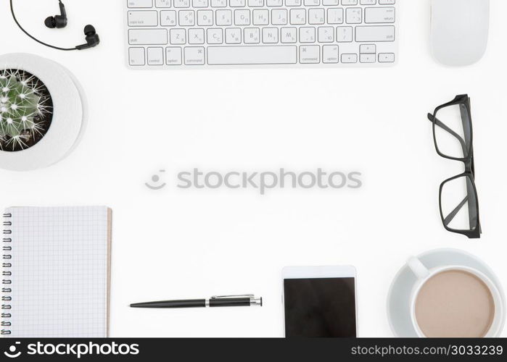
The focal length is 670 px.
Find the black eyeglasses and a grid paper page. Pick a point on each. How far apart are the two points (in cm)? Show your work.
Black eyeglasses: pixel (463, 152), depth ≈ 68.7 cm
Grid paper page: pixel (59, 272), depth ≈ 68.6 cm
Gap in the image plane ≈ 43.2 cm
Depth gap = 68.7 − 68.6 = 0.1 cm
Distance = √(gap in the image plane² + depth gap²) = √(43.2² + 0.1²) = 43.2 cm
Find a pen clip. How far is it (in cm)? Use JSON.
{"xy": [233, 296], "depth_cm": 68.9}
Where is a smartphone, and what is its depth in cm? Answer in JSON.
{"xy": [320, 301], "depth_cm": 68.2}
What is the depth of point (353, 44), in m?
0.68
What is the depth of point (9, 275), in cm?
68.6
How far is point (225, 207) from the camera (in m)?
0.69
